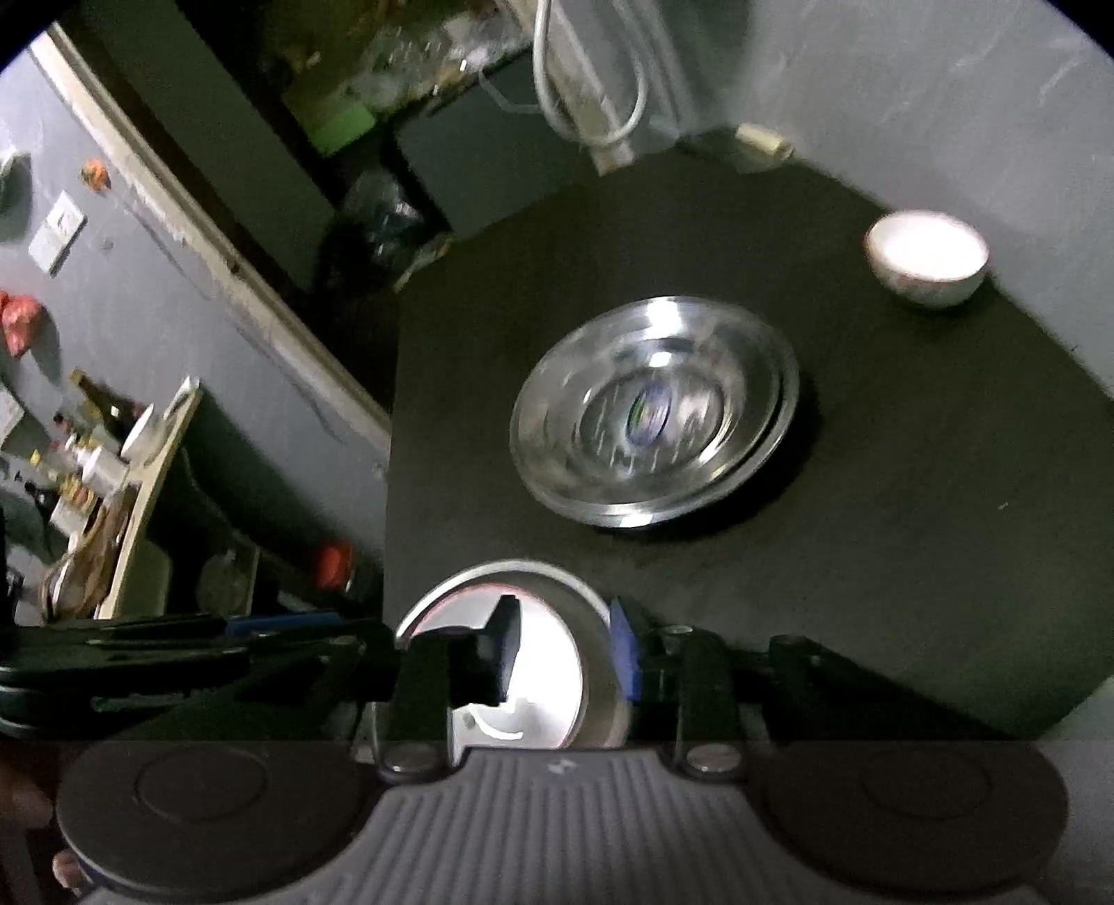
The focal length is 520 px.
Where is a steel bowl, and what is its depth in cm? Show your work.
Position in the image: (667, 400)
Edge pixels: (516, 468), (792, 351)
Span in pixels = √((792 − 516)² + (468 − 351)²) = 300 px
Real span ≈ 16.8 cm
Distance from the camera = focal length × real span / span in pixels = 520 × 16.8 / 300 = 29.1 cm
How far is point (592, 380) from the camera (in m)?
0.332
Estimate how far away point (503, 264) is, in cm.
53.2
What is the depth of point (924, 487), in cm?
21.2
